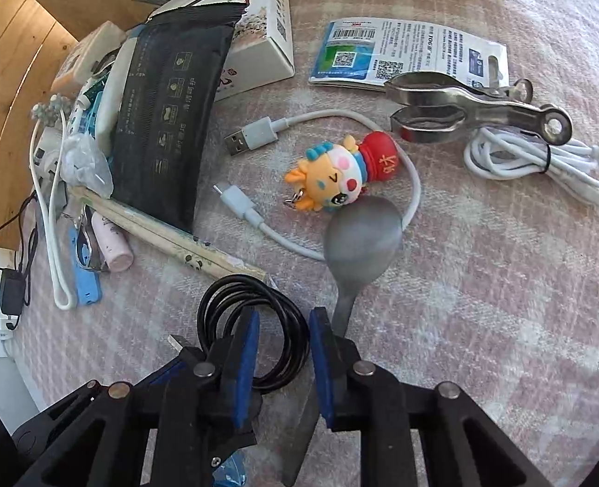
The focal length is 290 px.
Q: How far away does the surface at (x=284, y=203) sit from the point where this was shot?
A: 0.136m
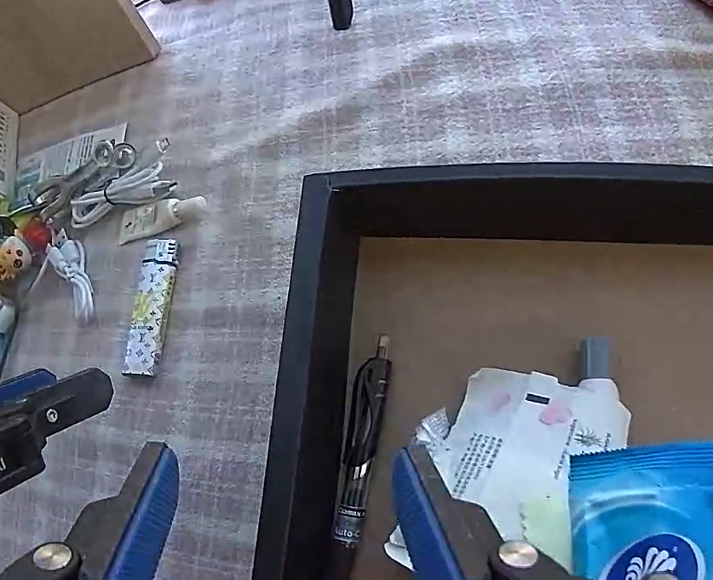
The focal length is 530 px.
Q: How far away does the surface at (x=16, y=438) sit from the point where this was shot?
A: 0.120m
